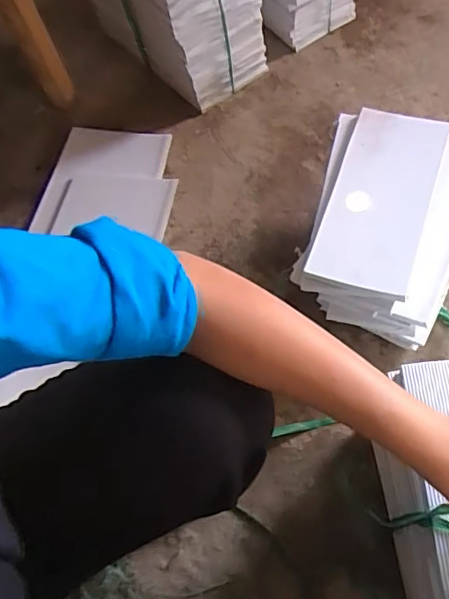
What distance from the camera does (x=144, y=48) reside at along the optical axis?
92.3cm

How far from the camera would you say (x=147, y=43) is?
0.893 metres

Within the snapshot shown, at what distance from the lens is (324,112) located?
899 mm

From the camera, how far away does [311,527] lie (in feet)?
2.011

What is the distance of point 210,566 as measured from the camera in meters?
0.620

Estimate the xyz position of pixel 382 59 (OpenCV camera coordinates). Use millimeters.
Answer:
(302, -446, 932)

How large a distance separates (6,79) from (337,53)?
59.9cm

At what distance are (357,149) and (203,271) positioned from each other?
1.446 ft

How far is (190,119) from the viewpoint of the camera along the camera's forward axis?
0.928 m

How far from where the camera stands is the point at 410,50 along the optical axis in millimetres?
941

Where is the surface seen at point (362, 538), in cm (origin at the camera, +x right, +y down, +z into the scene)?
(16.8, 28.0, 59.1)

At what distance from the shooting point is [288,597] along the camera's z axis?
59.1cm

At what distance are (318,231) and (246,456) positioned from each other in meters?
0.366

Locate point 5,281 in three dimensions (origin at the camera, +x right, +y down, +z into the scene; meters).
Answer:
(-0.089, -0.008, 0.247)

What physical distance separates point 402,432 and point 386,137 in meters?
0.497

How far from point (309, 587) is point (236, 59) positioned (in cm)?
78.6

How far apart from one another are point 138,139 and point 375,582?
0.737 metres

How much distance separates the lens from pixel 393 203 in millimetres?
633
